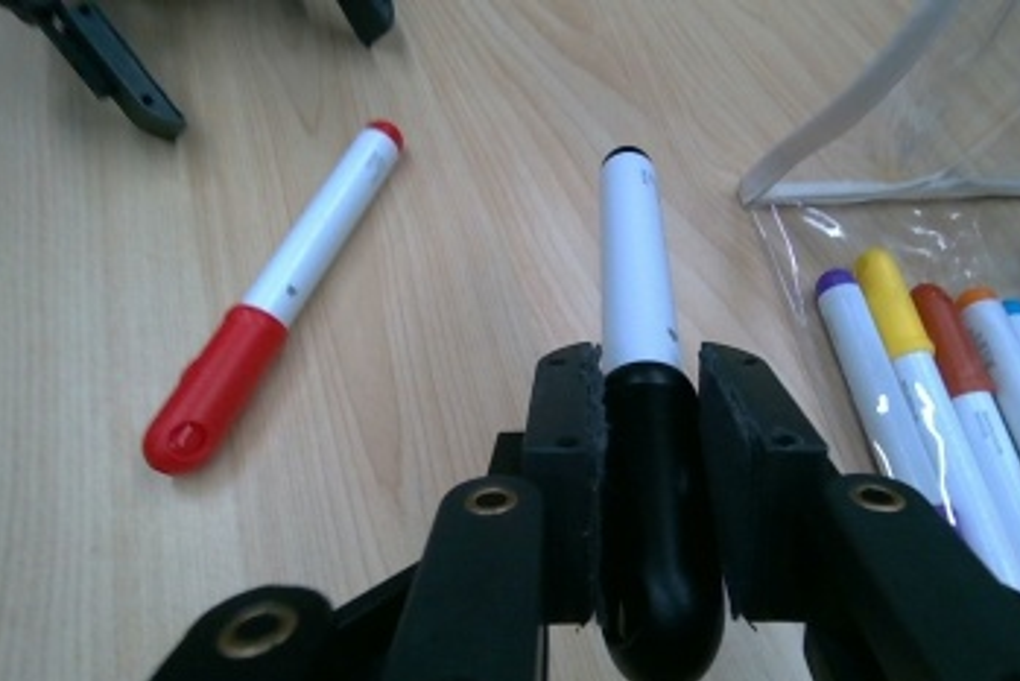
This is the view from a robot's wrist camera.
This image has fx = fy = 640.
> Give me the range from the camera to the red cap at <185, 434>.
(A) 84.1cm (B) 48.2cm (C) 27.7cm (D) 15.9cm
D
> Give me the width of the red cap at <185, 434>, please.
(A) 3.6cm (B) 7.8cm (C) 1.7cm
C
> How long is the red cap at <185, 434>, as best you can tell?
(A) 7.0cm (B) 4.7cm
B
